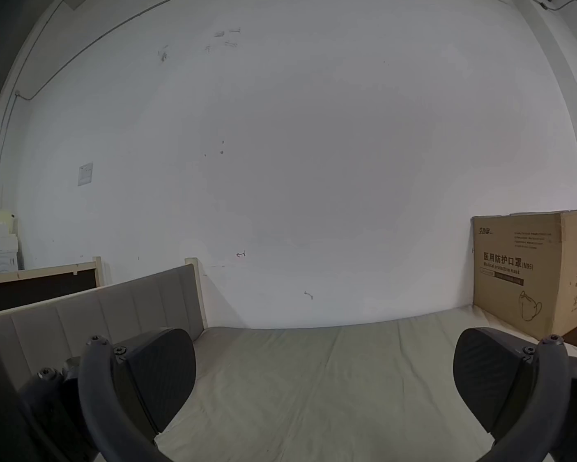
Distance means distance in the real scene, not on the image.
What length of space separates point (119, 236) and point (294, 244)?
3.899 feet

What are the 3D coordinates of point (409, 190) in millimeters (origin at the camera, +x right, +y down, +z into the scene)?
(605, -201, 1049)

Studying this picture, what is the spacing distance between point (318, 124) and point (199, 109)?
72.8cm

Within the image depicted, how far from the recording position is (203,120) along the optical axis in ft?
3.986

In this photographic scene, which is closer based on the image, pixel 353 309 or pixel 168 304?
pixel 168 304

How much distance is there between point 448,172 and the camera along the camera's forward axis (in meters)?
1.006

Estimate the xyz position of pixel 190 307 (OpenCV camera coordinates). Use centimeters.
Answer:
(-49.6, 38.3, 107.9)

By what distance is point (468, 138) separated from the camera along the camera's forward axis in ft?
3.184

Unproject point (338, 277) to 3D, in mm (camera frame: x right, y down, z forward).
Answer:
(241, 233, 1119)

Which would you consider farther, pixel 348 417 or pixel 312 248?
pixel 312 248

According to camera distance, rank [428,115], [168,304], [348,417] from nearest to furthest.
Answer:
[348,417] → [168,304] → [428,115]

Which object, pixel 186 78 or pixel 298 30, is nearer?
pixel 298 30

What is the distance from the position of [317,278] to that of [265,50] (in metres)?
1.373

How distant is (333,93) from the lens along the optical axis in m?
1.092

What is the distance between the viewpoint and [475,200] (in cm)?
98.3

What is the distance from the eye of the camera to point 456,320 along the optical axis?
856 mm

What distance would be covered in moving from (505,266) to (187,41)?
240.0 centimetres

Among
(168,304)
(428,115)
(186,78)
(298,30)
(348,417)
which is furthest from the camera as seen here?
(186,78)

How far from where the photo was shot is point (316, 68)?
1.102m

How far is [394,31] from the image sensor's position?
1005 millimetres

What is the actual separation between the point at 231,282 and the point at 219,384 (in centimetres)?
59.4

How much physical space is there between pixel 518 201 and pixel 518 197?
0.031 meters

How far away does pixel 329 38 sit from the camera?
108.2 cm
